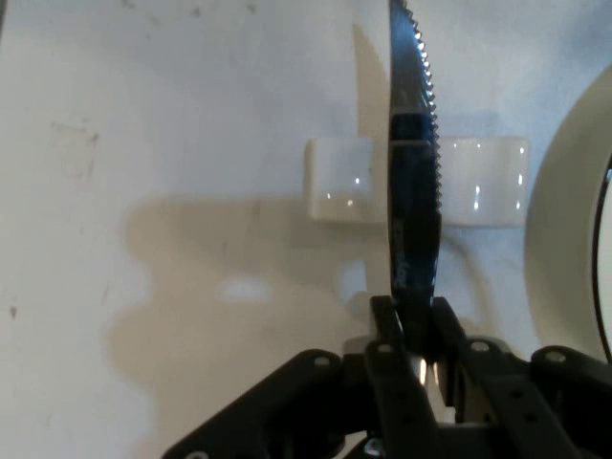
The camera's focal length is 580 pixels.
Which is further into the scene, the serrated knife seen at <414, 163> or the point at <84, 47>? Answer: It would be the point at <84, 47>.
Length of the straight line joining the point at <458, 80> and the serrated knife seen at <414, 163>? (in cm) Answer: 7.0 centimeters
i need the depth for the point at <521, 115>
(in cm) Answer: Approximately 21.3 centimeters.
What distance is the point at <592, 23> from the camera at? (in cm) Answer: 20.9 centimeters or so.
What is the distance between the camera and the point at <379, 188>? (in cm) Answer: Maybe 20.5 centimeters.
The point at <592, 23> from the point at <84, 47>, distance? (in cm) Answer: That's roughly 18.9 centimeters.
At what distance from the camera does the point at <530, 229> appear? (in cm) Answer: Roughly 21.6 centimeters from the viewpoint.
